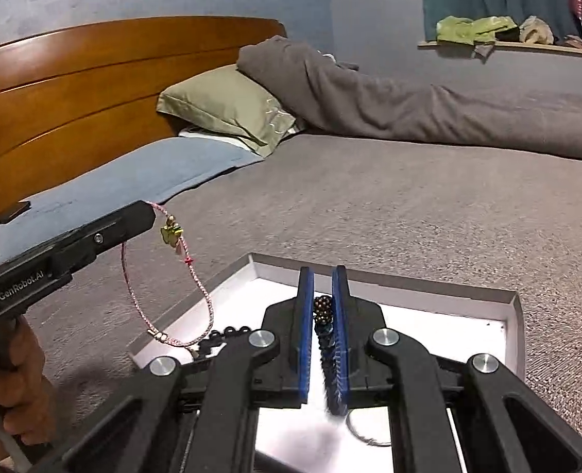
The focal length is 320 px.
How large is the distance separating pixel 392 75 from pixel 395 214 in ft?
6.627

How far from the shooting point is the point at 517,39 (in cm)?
142.2

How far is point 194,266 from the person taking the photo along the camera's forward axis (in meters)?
0.425

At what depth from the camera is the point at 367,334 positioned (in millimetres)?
85

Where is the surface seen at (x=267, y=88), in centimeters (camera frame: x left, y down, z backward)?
(8.9, -49.9, -99.7)

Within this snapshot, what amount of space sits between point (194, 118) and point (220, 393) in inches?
42.29

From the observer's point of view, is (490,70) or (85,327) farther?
(490,70)

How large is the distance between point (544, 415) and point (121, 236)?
0.198 m

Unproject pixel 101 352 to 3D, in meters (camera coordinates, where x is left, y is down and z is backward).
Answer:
(0.201, 0.127, -0.277)

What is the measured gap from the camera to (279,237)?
1.506 ft

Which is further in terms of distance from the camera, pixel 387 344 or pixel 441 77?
pixel 441 77

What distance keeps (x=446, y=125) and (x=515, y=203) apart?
39.5 cm

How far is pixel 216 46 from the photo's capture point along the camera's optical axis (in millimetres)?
1186

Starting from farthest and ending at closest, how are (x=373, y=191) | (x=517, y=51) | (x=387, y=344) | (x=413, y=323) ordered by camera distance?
(x=517, y=51) → (x=373, y=191) → (x=413, y=323) → (x=387, y=344)

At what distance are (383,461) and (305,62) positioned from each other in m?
1.067

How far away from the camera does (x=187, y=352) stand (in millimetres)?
278

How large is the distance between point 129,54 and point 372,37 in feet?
5.886

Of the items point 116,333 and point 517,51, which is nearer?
point 116,333

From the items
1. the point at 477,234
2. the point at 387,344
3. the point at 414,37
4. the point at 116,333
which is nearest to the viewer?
the point at 387,344

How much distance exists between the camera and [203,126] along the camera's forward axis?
0.992 meters

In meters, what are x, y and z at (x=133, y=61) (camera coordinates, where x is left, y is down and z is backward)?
(0.586, -0.603, -0.908)

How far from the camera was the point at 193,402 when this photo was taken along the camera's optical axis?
2.70 inches

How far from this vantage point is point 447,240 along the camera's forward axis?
1.223 feet
